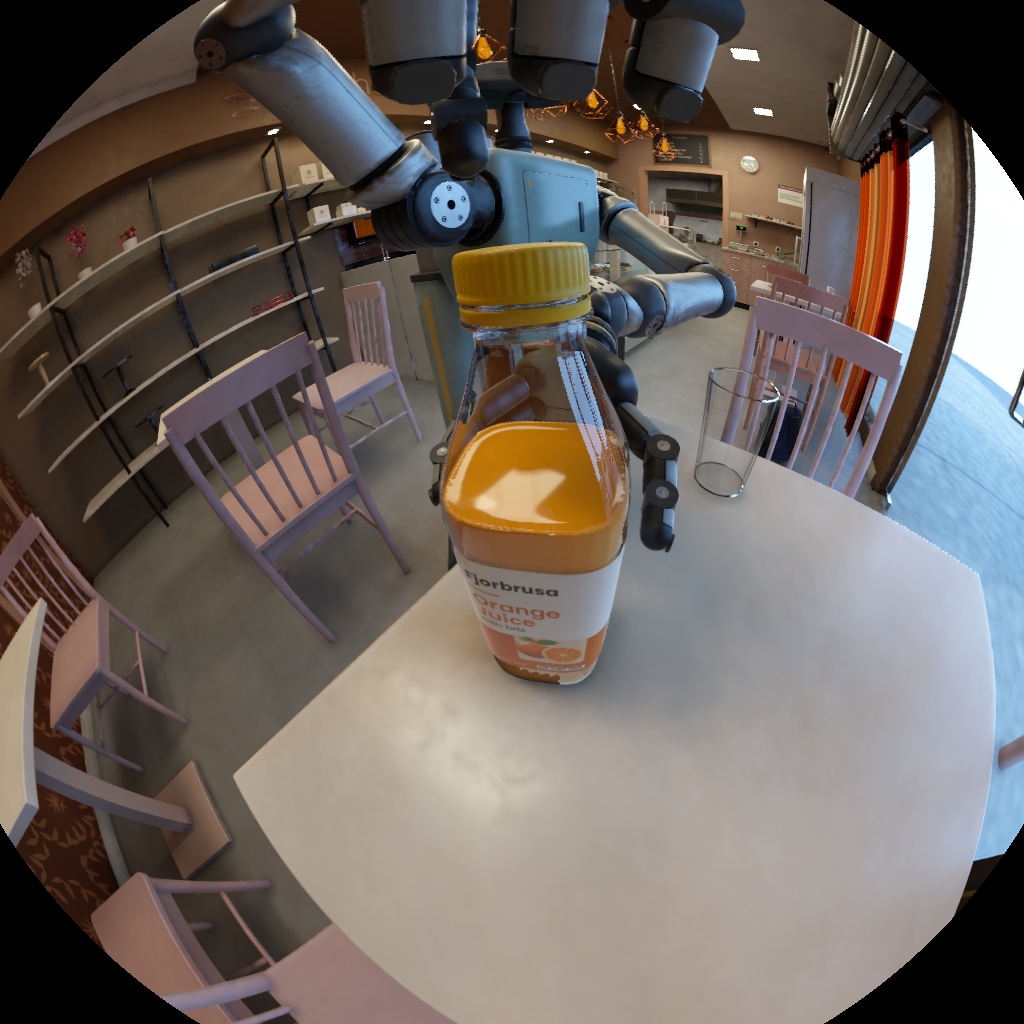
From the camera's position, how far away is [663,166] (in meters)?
3.46

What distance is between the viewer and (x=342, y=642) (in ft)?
3.50

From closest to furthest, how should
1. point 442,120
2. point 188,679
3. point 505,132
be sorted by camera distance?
point 442,120 < point 505,132 < point 188,679

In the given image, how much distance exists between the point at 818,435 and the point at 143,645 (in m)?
3.92

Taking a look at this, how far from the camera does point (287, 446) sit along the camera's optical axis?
83.75 inches

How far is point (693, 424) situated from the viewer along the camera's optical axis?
5.806ft

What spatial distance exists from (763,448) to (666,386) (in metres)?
0.88

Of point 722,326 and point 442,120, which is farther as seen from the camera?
point 722,326

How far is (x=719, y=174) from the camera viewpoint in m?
3.04

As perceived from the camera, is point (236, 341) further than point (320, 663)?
Yes

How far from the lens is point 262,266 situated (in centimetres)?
177.3

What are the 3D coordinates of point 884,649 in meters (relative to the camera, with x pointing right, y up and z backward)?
(0.322, -0.119, -0.176)

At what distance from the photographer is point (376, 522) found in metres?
1.08

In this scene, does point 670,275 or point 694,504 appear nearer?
point 694,504

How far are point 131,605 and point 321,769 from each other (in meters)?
2.35

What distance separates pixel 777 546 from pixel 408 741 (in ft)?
1.15

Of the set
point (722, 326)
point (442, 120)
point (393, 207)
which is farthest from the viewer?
point (722, 326)

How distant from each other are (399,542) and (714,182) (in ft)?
35.91

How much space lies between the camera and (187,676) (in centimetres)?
94.1

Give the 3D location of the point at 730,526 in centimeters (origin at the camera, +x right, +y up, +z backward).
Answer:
(20.8, -1.4, -30.1)

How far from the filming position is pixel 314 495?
2.966ft

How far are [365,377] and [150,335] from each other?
1.83 metres

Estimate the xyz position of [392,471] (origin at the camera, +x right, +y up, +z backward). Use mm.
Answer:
(-595, 202, -1727)
